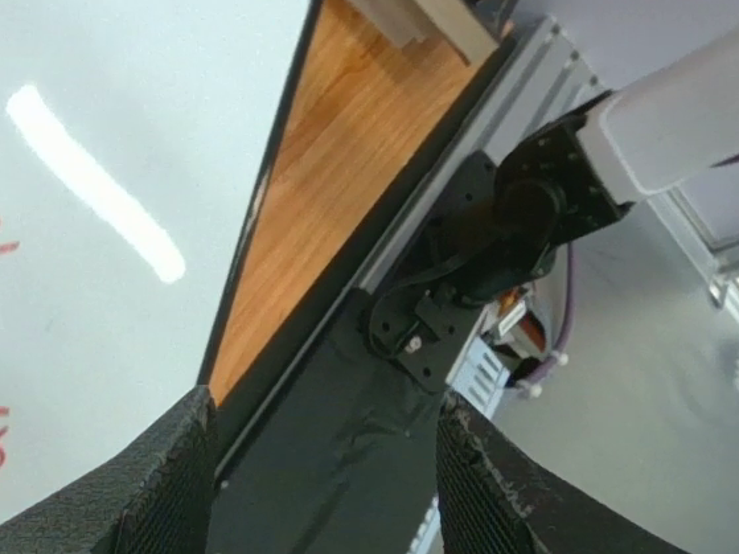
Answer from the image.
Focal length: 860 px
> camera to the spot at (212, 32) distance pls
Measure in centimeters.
29.9 cm
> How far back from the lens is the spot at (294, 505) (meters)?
0.458 m
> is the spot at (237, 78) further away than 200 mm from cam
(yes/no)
Yes
